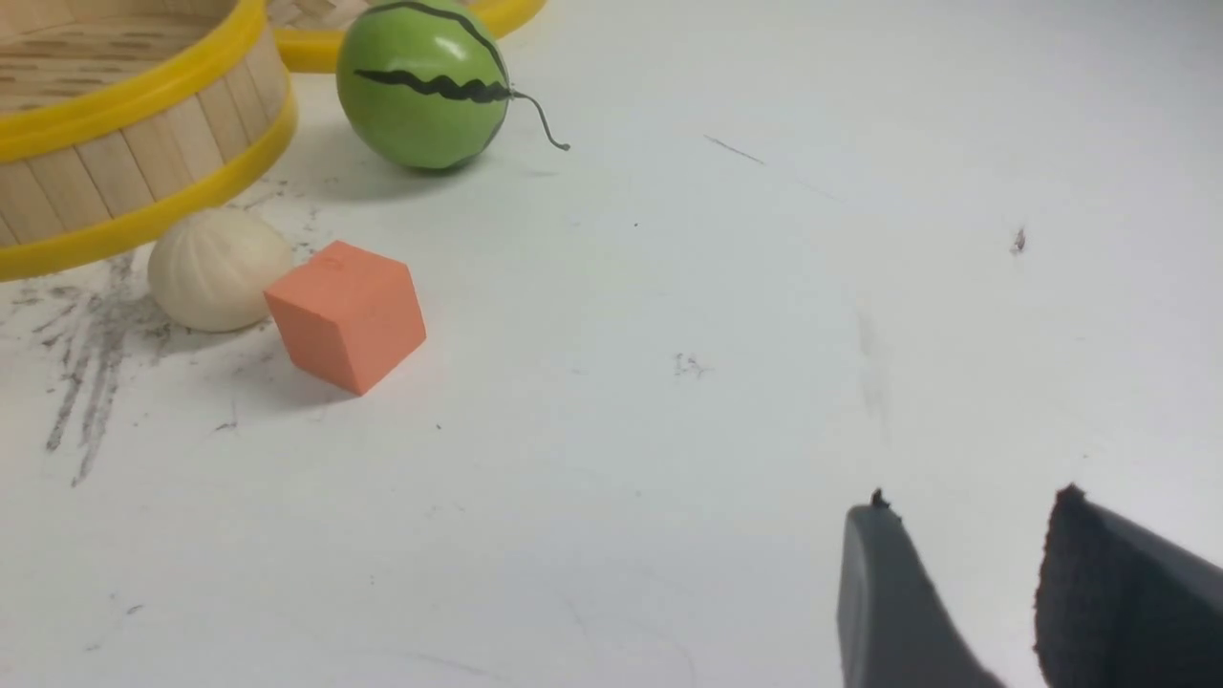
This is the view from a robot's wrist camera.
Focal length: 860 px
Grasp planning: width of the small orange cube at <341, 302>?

About 54mm across.

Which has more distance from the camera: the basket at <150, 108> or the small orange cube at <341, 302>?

The basket is farther.

